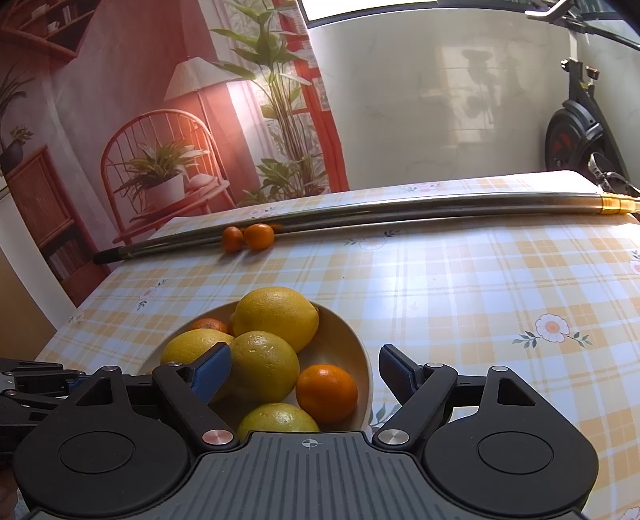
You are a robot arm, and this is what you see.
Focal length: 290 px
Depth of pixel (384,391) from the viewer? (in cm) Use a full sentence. In camera coordinates, pixel (384,391) has a depth of 19 cm.
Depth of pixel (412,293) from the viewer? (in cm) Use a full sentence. In camera coordinates, pixel (412,293) has a depth of 26 cm.
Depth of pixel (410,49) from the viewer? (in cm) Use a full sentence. In camera coordinates, pixel (410,49) has a depth of 97 cm.
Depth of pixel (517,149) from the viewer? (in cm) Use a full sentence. In camera coordinates, pixel (517,149) has a depth of 109 cm.
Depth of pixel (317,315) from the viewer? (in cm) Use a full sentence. In camera coordinates, pixel (317,315) has a depth of 22 cm.
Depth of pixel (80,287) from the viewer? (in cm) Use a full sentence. In camera coordinates, pixel (80,287) has a depth of 86 cm.
